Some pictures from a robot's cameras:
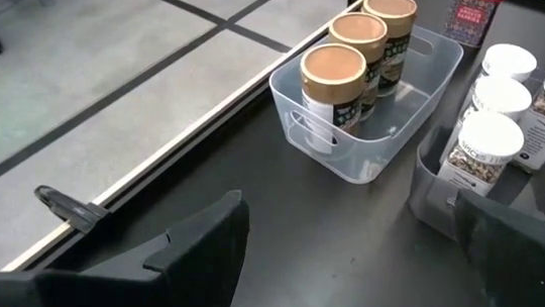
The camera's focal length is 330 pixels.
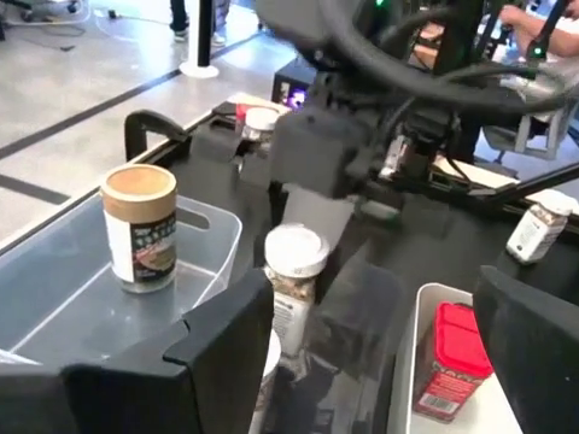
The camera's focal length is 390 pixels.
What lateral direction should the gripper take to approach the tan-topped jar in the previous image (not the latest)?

right

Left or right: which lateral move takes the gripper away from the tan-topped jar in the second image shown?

right

